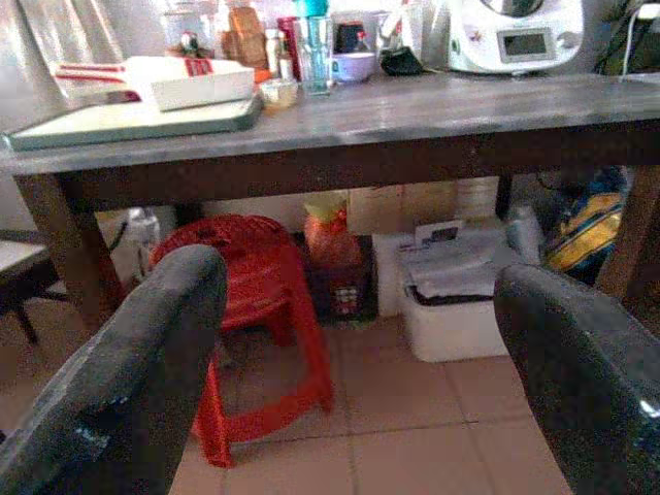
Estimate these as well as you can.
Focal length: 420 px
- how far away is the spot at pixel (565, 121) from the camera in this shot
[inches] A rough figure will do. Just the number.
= 22
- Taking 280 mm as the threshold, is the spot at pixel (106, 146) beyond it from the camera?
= Yes
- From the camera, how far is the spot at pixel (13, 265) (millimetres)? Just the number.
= 830
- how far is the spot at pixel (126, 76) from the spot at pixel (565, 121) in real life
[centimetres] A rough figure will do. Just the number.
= 66
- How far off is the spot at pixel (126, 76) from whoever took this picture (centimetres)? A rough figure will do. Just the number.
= 67
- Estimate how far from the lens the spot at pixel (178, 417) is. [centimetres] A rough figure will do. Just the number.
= 7
